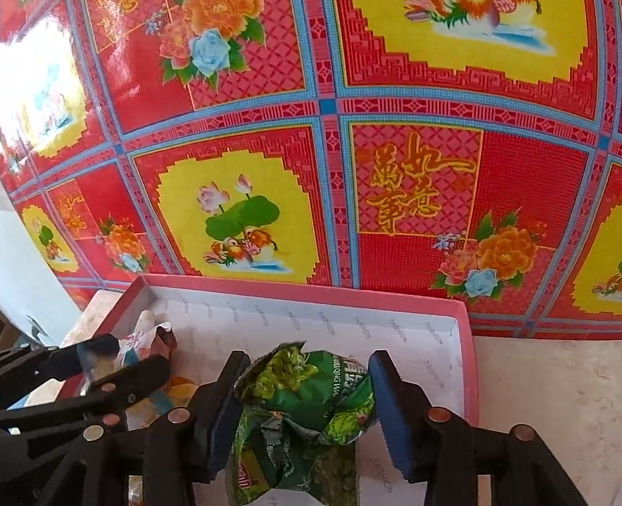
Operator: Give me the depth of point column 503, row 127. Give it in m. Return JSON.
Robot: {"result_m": 0.112}
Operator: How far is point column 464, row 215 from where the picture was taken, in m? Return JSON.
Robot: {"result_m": 0.149}
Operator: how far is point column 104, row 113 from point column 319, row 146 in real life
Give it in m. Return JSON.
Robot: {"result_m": 0.151}
